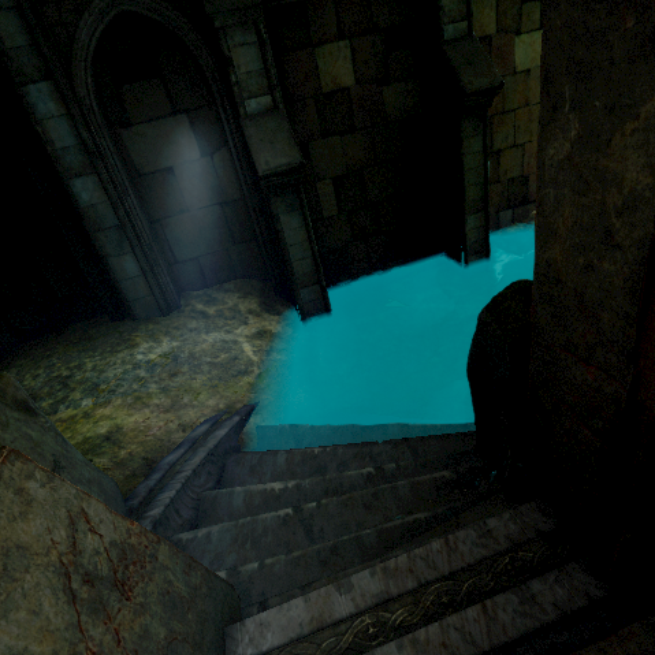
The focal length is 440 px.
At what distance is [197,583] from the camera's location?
2044 millimetres

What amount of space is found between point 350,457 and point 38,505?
3485mm

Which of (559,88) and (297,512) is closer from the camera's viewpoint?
(559,88)

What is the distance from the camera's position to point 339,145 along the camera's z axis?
7.65 m

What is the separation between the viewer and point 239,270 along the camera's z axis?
853 cm

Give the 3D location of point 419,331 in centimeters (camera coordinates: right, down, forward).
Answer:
(166, 7, 788)

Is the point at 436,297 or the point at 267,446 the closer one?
the point at 267,446

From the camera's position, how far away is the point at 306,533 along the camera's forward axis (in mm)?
3408

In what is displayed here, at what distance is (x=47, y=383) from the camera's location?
259 inches

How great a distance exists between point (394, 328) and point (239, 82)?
470cm

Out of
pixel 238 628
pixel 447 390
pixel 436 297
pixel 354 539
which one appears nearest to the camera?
pixel 238 628

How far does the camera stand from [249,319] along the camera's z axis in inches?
314

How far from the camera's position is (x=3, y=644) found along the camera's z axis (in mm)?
1206

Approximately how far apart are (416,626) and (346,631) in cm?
31

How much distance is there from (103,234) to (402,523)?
20.9ft

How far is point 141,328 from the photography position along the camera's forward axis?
7.54 metres

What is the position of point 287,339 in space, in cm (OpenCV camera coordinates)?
(-68, 21, 762)

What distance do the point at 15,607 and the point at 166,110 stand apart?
7.32 m

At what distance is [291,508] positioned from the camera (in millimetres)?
3639

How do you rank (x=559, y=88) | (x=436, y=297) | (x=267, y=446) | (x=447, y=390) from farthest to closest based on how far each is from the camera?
(x=436, y=297) → (x=447, y=390) → (x=267, y=446) → (x=559, y=88)

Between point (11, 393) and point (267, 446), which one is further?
point (267, 446)

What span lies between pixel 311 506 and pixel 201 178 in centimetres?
604

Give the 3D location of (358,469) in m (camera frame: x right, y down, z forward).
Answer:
(0.31, 1.36, 4.22)
